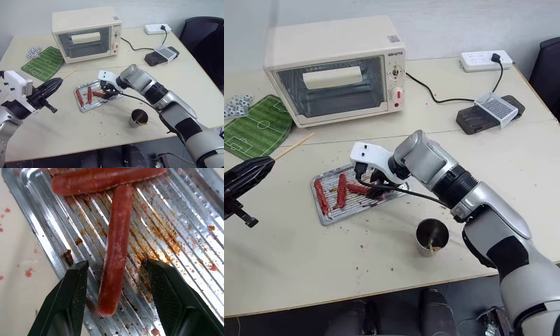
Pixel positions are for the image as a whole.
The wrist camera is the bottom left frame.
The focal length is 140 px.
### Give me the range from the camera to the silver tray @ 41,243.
The distance between the camera and the silver tray @ 41,243 comes out to 11 centimetres.

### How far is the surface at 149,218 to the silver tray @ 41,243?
The segment joining the surface at 149,218 and the silver tray @ 41,243 has a length of 9 centimetres.

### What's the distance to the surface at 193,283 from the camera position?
The photo places the surface at 193,283 at a depth of 11 centimetres.

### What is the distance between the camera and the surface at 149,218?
In camera coordinates, the surface at 149,218 has a depth of 12 centimetres.

